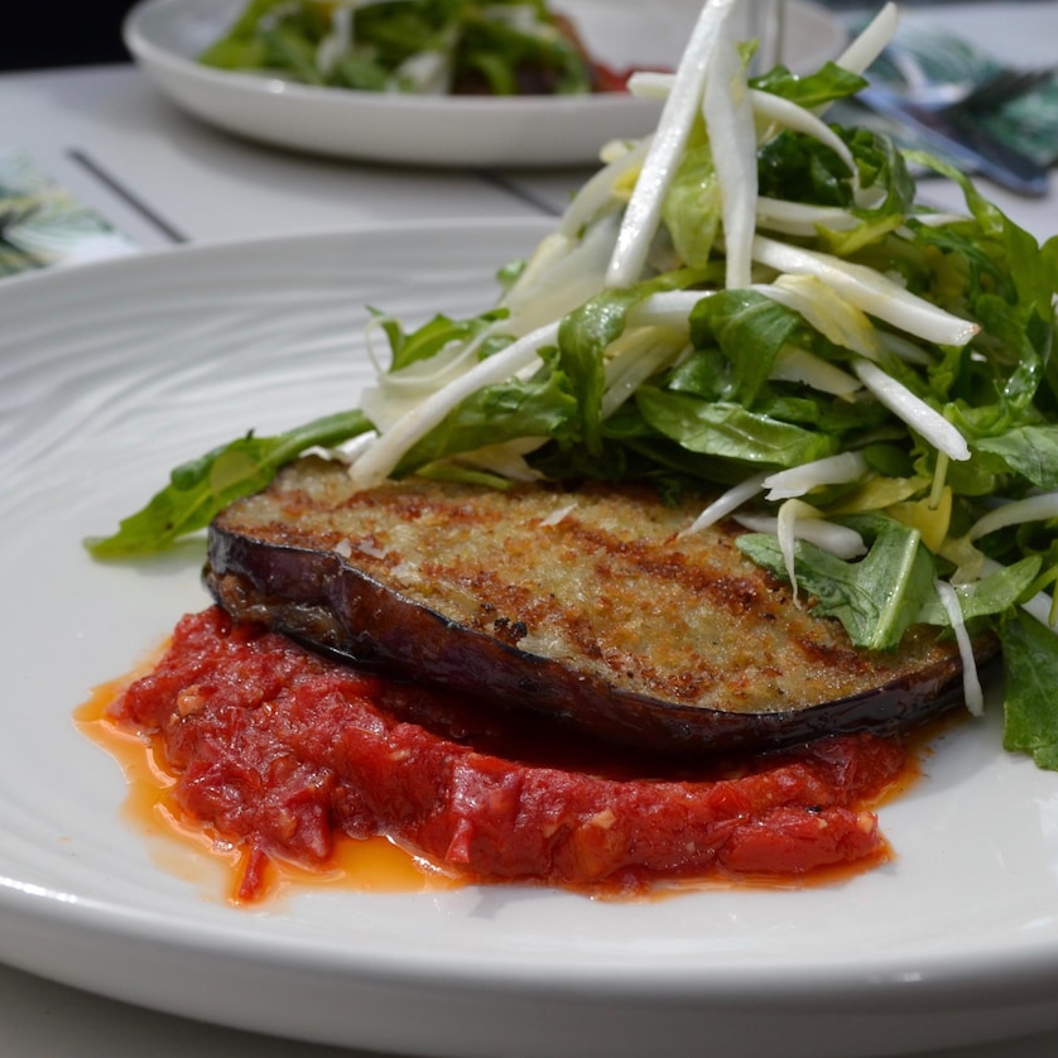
camera-nearest of the white dinner plate near (452, 123) and the spot at pixel (799, 349) = the spot at pixel (799, 349)
nearer item, the spot at pixel (980, 485) vs the spot at pixel (34, 9) = the spot at pixel (980, 485)
the spot at pixel (729, 289) z distance from camera = 0.701 m
point-to-point distance the spot at pixel (980, 485)–the white dinner plate near (452, 123) = 0.344 m
distance the spot at pixel (34, 9) to the spot at pixel (729, 289) = 0.791 m
